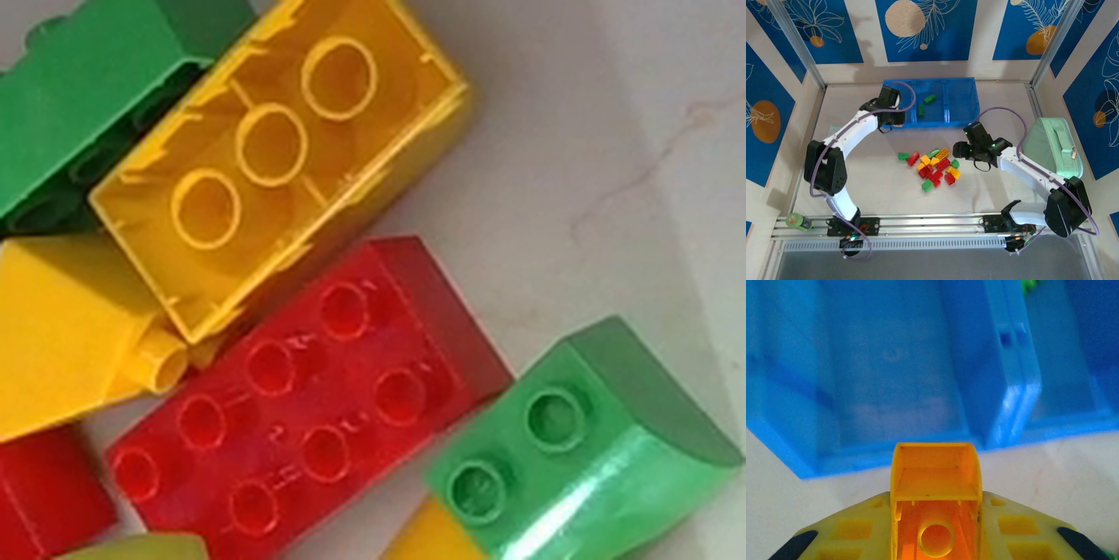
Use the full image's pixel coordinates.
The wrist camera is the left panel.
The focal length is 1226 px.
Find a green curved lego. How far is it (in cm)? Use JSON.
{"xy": [579, 446], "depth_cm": 17.2}
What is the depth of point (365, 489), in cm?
19.7
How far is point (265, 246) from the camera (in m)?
0.196
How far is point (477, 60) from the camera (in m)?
0.207
